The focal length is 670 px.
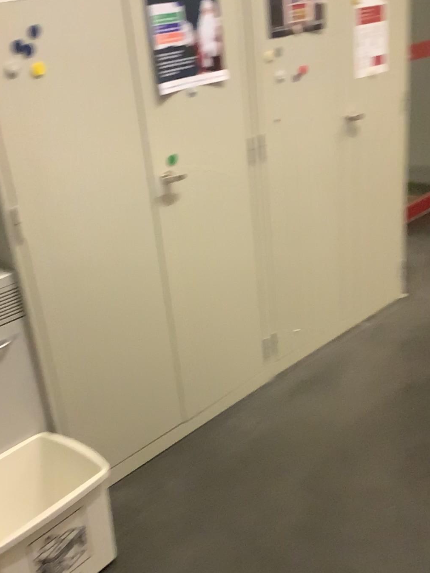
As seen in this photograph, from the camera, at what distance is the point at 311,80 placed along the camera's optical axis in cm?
259

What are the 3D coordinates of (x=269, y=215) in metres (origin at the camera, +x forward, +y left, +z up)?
(2.58, -0.21, 0.27)

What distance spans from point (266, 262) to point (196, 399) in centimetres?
59

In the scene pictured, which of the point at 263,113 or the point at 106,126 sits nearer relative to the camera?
the point at 106,126

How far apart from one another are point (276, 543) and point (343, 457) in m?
0.45

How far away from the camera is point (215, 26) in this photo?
216 cm

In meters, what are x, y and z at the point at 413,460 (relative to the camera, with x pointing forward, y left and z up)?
(2.20, -0.64, -0.57)

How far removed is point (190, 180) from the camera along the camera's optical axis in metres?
2.23

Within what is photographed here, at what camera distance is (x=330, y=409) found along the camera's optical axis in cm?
253

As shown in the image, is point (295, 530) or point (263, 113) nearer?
point (295, 530)

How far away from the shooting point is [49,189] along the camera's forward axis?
1855 mm

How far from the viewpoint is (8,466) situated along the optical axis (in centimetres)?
193

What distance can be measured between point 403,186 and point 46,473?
3.13 meters

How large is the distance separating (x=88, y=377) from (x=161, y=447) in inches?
17.6

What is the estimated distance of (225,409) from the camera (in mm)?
2576

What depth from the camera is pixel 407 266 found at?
3704 mm

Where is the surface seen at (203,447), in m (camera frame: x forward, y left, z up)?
(2.38, 0.04, -0.57)

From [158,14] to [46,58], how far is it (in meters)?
0.41

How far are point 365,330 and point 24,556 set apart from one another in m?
1.92

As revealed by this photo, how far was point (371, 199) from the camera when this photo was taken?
121 inches
